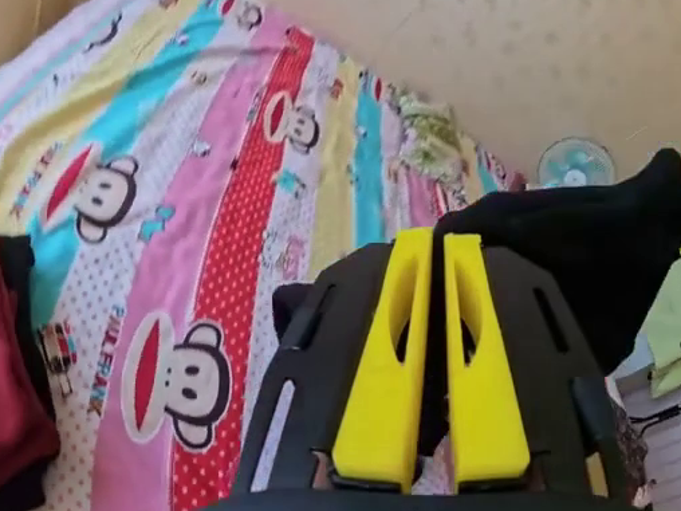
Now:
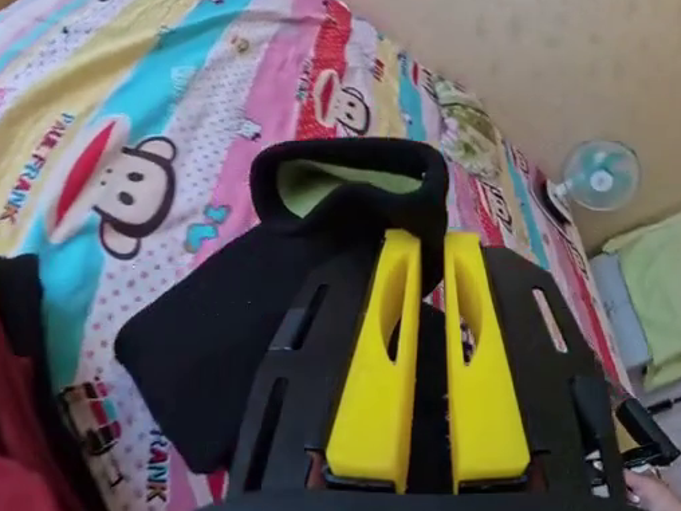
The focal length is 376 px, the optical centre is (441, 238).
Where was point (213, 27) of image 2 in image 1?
[176, 65]
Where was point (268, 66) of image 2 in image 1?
[224, 94]
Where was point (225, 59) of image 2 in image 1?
[185, 91]
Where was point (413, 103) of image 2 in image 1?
[371, 117]
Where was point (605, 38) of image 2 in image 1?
[563, 37]
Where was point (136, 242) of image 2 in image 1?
[102, 231]
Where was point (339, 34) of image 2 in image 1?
[299, 59]
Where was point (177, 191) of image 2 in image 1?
[136, 195]
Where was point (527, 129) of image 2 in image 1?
[500, 134]
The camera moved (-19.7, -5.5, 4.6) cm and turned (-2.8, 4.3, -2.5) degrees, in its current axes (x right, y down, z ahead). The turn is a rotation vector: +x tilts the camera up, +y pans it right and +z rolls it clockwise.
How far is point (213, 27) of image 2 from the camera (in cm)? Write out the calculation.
Match in image 1: (176, 65)
Lens distortion: too large to triangulate
Depth by eye ≈ 54.7 cm
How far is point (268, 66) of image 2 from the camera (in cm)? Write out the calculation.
Match in image 1: (224, 94)
Lens distortion: too large to triangulate
Depth by eye ≈ 62.6 cm
